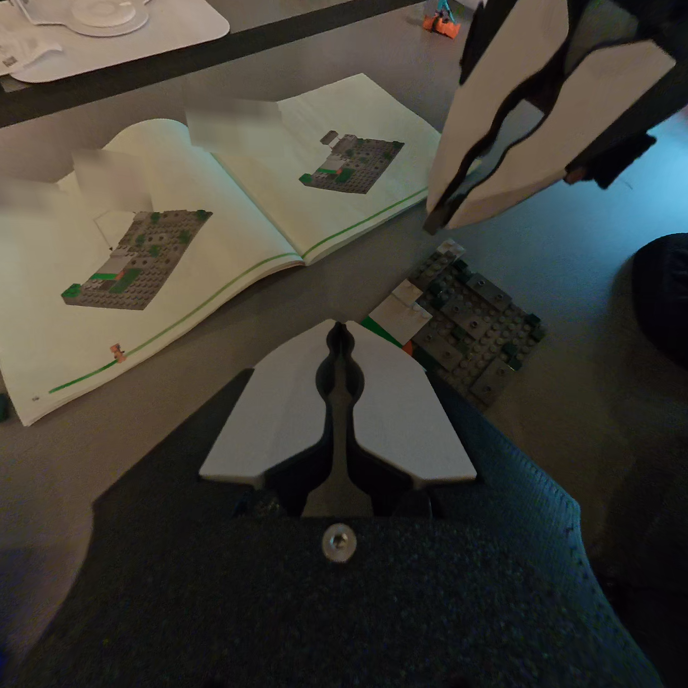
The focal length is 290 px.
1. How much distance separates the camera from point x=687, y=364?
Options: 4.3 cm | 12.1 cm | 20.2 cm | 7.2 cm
20.2 cm
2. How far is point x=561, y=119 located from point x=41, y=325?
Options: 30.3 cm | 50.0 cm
30.3 cm
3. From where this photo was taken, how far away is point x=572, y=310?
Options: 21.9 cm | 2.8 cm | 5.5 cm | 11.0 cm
21.9 cm
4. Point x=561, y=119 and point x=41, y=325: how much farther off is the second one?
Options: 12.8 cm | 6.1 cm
6.1 cm
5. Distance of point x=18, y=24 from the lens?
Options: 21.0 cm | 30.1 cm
30.1 cm
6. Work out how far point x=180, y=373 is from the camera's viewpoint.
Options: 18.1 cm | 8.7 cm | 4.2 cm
18.1 cm
